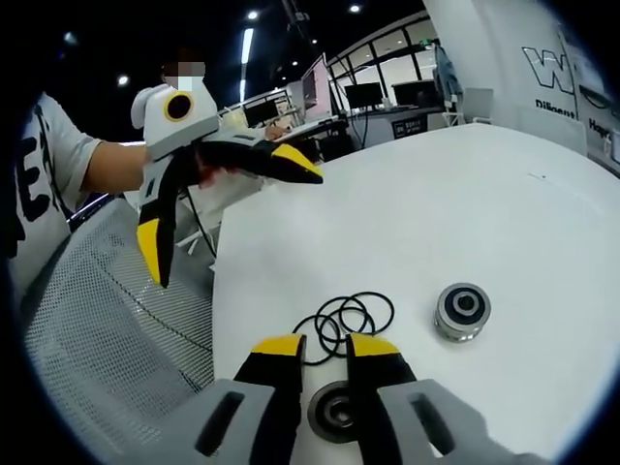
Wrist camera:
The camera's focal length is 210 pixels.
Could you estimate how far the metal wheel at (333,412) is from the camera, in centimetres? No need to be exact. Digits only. 8
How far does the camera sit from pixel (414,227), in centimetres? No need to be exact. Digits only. 22
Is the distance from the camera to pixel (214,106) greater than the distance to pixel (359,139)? No
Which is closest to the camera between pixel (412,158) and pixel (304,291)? pixel (304,291)
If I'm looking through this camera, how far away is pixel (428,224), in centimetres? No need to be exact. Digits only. 21
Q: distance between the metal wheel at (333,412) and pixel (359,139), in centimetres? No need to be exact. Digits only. 267
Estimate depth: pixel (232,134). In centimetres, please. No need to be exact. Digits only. 17
